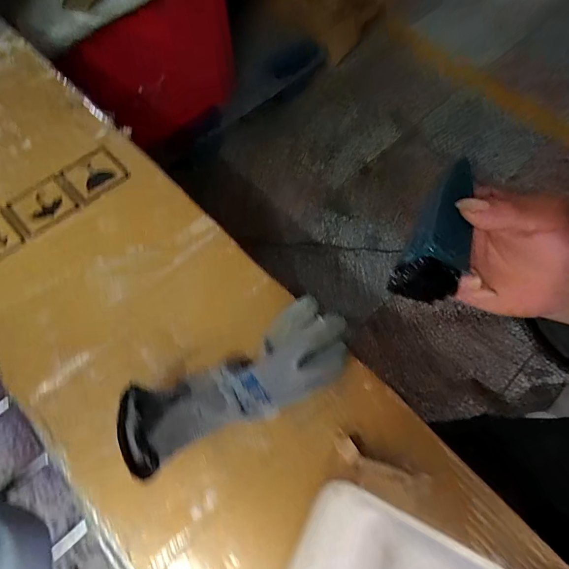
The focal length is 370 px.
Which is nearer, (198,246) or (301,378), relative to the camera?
(301,378)

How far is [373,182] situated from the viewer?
1.39 meters

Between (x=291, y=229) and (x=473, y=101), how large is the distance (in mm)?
1003

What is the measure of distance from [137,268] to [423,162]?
1347mm

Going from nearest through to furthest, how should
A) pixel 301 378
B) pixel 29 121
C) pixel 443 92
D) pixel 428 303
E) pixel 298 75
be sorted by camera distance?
pixel 301 378, pixel 29 121, pixel 428 303, pixel 298 75, pixel 443 92

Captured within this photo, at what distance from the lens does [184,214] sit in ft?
1.34

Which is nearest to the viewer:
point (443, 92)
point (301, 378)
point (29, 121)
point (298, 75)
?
point (301, 378)

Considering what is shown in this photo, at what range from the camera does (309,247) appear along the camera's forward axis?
1.25m

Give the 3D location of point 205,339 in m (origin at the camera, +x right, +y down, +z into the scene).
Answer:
(-0.076, 0.053, 0.360)

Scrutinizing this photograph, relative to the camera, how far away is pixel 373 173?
4.601 feet

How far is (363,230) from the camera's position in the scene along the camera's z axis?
1277 mm

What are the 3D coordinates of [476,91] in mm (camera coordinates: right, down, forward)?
(801, -807, 1563)

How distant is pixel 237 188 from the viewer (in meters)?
1.41

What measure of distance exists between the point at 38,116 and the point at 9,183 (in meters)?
0.09

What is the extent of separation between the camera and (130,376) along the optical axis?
34.3cm

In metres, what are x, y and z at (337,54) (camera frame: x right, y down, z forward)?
(0.244, -1.053, 1.713)

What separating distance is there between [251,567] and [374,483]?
10.9cm

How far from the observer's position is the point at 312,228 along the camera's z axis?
49.74 inches

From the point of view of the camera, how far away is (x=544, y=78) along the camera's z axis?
1553mm

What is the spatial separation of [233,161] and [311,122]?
356mm

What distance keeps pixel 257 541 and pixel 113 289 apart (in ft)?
0.84

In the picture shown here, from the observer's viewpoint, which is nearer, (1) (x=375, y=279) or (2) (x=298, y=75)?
(1) (x=375, y=279)

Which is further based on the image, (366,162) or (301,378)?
(366,162)
